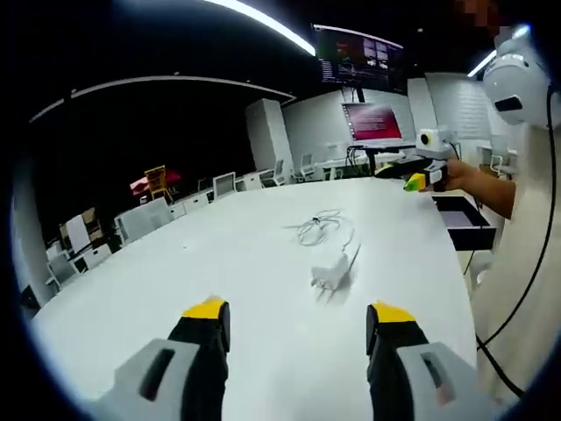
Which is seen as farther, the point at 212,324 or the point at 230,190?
the point at 230,190

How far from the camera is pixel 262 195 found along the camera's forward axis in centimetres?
94.1

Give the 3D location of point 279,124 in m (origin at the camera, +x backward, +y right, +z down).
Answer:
(-4.079, -0.371, -2.243)

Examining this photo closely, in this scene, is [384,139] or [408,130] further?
[408,130]

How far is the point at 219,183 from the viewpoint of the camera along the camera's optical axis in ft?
8.29

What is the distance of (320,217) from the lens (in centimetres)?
46.1

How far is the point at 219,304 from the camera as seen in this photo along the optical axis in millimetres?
94

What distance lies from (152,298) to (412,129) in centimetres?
500.4

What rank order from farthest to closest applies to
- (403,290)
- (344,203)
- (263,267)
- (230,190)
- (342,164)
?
(230,190) → (342,164) → (344,203) → (263,267) → (403,290)

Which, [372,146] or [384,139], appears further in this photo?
[384,139]

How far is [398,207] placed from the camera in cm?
40.0

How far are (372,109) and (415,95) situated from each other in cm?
407.6

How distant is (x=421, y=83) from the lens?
2808mm

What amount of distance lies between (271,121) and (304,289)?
4.30m

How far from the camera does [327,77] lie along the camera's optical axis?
67.2 cm

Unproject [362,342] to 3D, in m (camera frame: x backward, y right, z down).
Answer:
(-0.133, 0.062, 0.115)

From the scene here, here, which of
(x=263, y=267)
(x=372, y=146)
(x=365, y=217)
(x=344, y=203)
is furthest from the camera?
(x=372, y=146)

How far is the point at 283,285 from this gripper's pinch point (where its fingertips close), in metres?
0.13

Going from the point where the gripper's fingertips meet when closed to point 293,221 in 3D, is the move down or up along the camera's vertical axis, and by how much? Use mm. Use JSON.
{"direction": "up", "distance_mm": 39}

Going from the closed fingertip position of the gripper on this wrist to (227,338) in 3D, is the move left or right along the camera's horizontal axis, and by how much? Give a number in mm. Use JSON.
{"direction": "left", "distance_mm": 35}

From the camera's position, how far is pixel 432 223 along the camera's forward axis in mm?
286

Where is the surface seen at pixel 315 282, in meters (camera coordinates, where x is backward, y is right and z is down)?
(-0.226, 0.026, 0.084)

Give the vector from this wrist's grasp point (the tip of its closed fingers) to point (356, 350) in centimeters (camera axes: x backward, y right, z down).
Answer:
(-0.3, 5.8, 6.9)

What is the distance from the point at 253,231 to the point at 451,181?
49.8cm

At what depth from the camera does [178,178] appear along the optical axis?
3.17 meters

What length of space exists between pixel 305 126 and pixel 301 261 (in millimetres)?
5001

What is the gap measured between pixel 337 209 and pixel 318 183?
16.87 inches
